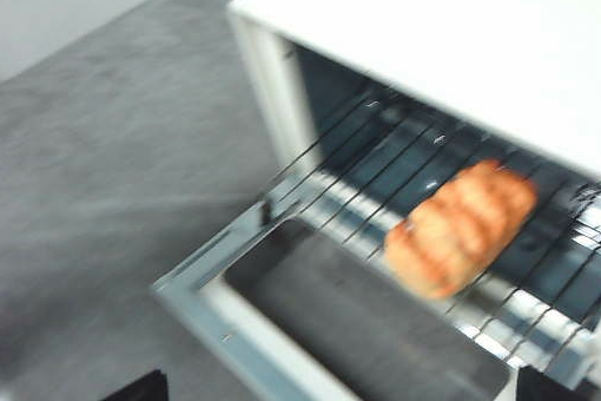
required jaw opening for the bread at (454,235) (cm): 5.6
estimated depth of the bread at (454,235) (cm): 32.0
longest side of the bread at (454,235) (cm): 10.2
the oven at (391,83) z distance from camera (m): 0.297
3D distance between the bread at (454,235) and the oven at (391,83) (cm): 9.6
